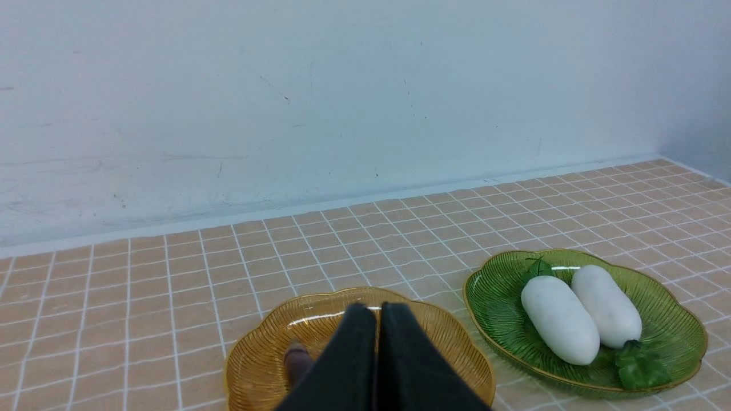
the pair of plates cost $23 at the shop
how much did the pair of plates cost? 23 dollars
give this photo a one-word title plates
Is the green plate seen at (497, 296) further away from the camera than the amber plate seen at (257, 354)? yep
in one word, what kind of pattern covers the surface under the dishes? striped
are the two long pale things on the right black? no, they're white
